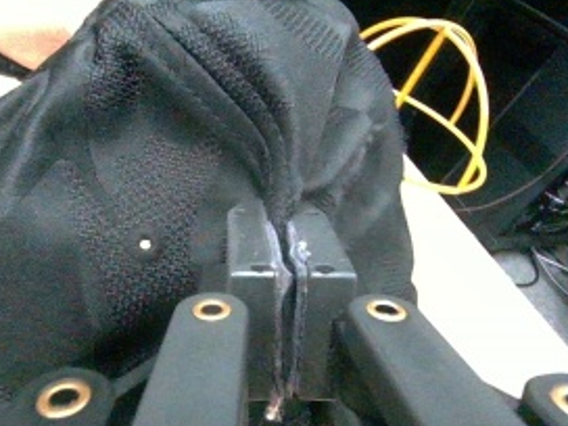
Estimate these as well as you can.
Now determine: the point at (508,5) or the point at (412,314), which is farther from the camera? point at (508,5)
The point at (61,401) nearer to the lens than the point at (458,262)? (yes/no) Yes
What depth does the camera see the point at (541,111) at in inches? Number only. 58.6
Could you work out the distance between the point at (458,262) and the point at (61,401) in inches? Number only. 23.8
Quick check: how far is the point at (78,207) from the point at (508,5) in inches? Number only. 61.9
